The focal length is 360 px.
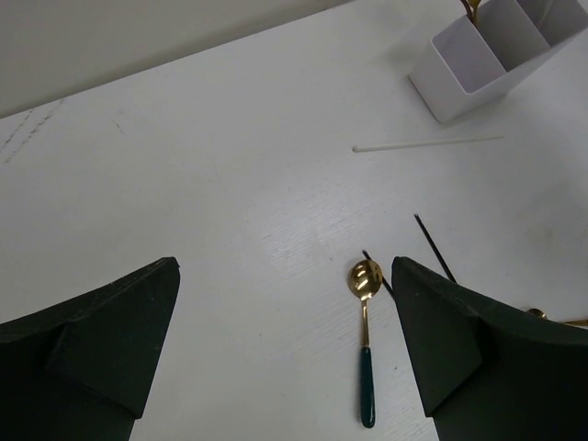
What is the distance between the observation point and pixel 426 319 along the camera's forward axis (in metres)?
0.11

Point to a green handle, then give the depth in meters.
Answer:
[367, 386], 0.401 meters

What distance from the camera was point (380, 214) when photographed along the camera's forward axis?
466 millimetres

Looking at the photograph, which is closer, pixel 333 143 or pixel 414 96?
pixel 333 143

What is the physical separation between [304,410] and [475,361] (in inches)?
14.17

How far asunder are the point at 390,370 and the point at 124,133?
43.3cm

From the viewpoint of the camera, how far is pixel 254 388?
0.39 metres

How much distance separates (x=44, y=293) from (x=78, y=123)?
0.21 meters

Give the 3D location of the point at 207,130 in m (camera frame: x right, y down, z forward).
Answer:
(-0.115, -0.123, 0.463)

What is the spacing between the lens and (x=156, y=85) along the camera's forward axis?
46.8 cm

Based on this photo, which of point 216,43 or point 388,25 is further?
point 388,25

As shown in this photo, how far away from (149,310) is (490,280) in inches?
17.99

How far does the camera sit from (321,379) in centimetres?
40.5

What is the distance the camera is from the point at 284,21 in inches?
20.88

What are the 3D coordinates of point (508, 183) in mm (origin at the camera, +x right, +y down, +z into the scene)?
(299, -60, 504)

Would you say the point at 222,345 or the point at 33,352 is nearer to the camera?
the point at 33,352

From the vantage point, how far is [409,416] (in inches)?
16.06

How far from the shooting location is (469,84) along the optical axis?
1.581 feet
